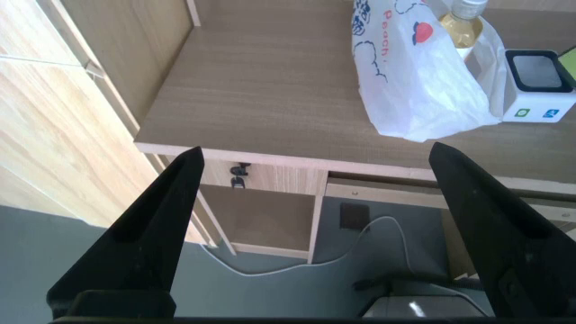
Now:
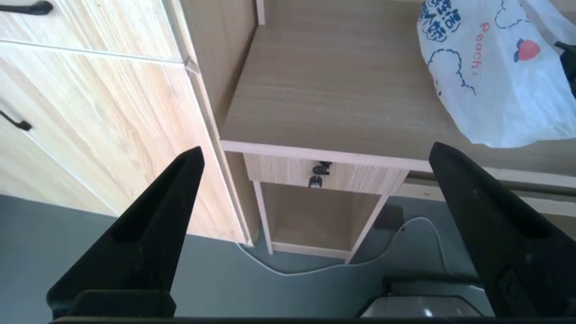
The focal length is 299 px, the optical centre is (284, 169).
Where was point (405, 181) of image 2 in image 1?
[328, 181]
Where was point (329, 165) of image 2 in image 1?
[247, 166]
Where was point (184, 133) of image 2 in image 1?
[108, 136]
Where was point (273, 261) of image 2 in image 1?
[236, 262]
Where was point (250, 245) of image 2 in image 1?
[213, 246]
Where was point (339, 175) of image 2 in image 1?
[263, 176]
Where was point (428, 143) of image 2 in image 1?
[341, 141]
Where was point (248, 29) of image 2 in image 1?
[183, 31]
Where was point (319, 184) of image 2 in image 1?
[241, 185]
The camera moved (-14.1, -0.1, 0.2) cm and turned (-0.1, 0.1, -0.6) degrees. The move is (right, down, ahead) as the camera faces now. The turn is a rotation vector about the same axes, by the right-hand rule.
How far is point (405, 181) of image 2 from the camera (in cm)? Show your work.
In image 1: (328, 181)
Lens distortion: small
Corrected for the turn = (328, 181) rotated by (0.1, -0.1, 0.6) degrees = (327, 181)
Parallax in x = 327 - 405 = -78 px
Pixels from centre = 327 - 284 = 43 px
Depth = (focal length · move right - pixels from centre · move ahead) / parallax = (299 · (-14.1) - 43 · 0.2) / (-78) = (-4215.9 - 8.6) / (-78) = -4224.5 / (-78) = 54.2 cm
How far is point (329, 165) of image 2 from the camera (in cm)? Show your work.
In image 1: (247, 166)
Lens distortion: small
Corrected for the turn = (247, 166) rotated by (0.1, -0.1, 0.6) degrees = (247, 165)
Parallax in x = 247 - 329 = -82 px
Pixels from centre = 247 - 284 = -37 px
Depth = (focal length · move right - pixels from centre · move ahead) / parallax = (299 · (-14.1) - (-37) · 0.2) / (-82) = (-4215.9 - (-7.4)) / (-82) = -4208.5 / (-82) = 51.3 cm
